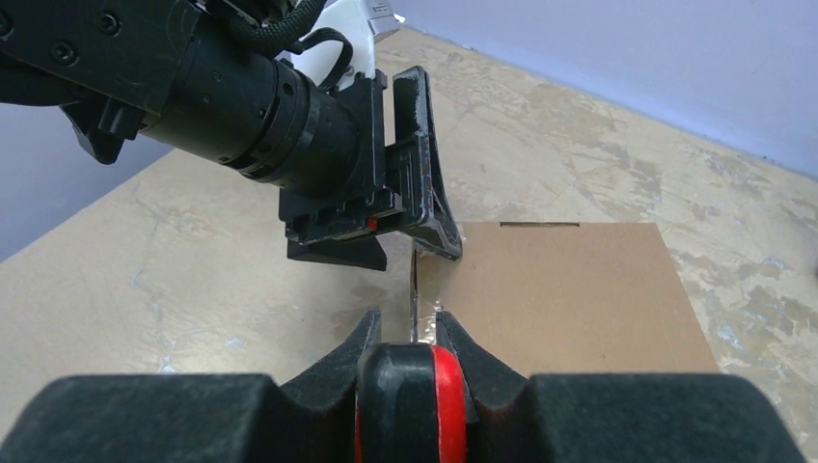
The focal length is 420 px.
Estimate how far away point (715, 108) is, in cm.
47.8
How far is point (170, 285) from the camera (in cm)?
34.2
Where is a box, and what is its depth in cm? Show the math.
Pixel: (563, 294)
Opposite edges: (414, 299), (688, 299)
Size in pixels = 688 - 414 = 274 px
Physical size ~ 18.5 cm
Depth = focal length * physical size / size in pixels = 420 * 18.5 / 274 = 28.4 cm
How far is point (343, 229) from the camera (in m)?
0.227
